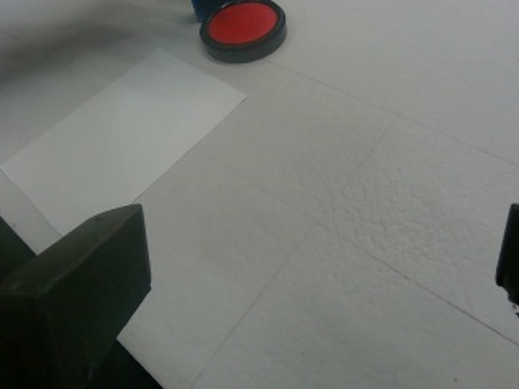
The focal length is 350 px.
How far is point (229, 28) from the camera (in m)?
0.28
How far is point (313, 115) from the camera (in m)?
0.23
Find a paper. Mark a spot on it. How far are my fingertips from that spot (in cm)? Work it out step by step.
Where the fingertips would meet: pixel (317, 214), depth ≈ 11.2 cm
Paper: pixel (83, 170), depth ≈ 23.3 cm
Ahead = object depth - fingertip depth = 23.3 - 11.2 = 12.1 cm
Right of the fingertips ≈ -14.6 cm
Down from the fingertips ≈ -2.2 cm
Distance = sqrt(ahead^2 + right^2 + down^2) = sqrt(12.1^2 + (-14.6)^2 + (-2.2)^2) = 19.1 cm
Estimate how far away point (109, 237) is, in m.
0.07
